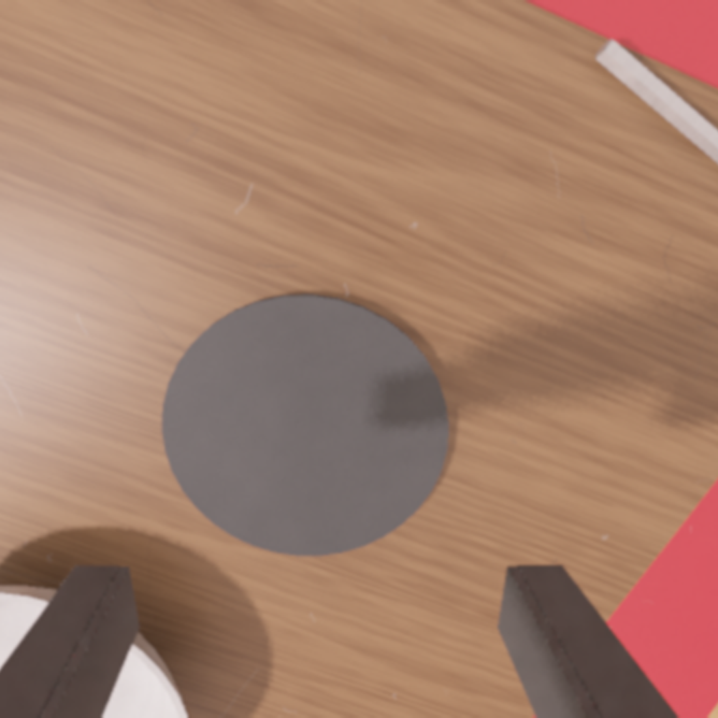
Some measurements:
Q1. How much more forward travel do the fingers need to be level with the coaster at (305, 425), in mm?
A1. 67mm

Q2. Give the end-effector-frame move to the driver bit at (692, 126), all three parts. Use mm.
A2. right 103mm, up 101mm and forward 63mm

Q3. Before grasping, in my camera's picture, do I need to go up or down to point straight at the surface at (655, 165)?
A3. up

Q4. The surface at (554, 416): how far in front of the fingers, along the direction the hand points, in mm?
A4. 68mm

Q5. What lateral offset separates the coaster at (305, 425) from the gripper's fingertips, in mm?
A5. left 4mm

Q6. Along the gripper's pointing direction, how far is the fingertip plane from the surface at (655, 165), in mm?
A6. 68mm

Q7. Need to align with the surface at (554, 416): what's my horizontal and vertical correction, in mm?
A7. right 82mm and up 11mm

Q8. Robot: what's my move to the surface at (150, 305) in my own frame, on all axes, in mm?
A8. left 56mm, up 48mm and forward 74mm

